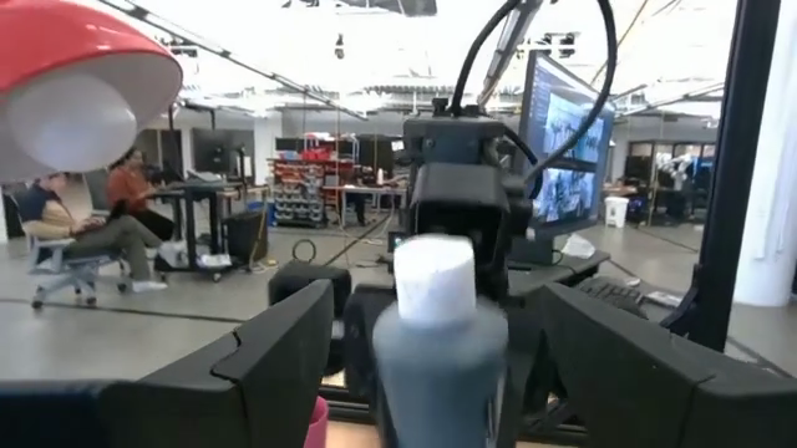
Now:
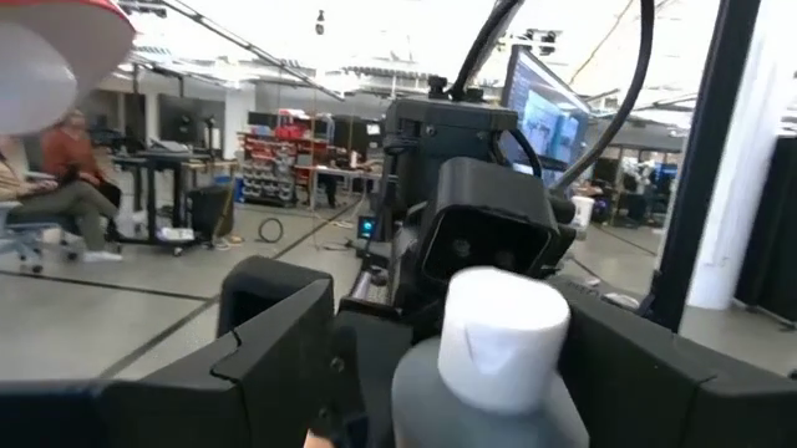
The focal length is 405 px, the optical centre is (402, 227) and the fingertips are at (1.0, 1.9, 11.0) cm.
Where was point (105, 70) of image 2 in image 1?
[156, 108]
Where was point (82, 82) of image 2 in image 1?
[140, 122]
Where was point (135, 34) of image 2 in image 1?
[182, 73]
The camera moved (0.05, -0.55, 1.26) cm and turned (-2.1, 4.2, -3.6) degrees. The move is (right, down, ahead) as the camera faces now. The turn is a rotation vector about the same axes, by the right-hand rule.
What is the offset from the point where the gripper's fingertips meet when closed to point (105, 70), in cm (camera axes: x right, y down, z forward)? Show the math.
In image 1: (156, 108)
Lens distortion: small, but the shift is too small to rely on once the turn is undone
Estimated depth ≈ 22.2 cm
Right of the camera ≈ -16.5 cm
Down from the camera ≈ -8.8 cm
Offset = (right, down, depth) - fingertips = (-16.5, -8.8, 22.2) - (1.0, 1.9, 11.0) = (-17.5, -10.7, 11.2) cm
If I closed now, would that point be between the fingertips? no
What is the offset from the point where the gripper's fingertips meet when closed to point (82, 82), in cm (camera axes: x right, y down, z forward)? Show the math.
In image 1: (140, 122)
Lens distortion: small
Corrected for the turn = (140, 122) rotated by (2.1, -4.2, 3.6) degrees = (101, 82)
Parallax in x = 101 - 82 = 19 px
Pixels from centre = 101 - 402 = -301 px
Depth = (focal length * move right - pixels from centre * move ahead) / parallax = (405 * 0.05 - (-301) * 1.26) / 19 = (20.25 - (-379.26)) / 19 = 399.51 / 19 = 21.0 cm
Right of the camera ≈ -16.8 cm
Down from the camera ≈ -7.6 cm
Offset = (right, down, depth) - fingertips = (-16.8, -7.6, 21.0) - (1.0, 1.9, 11.0) = (-17.8, -9.5, 10.0) cm
If I closed now, would that point be between the fingertips? no
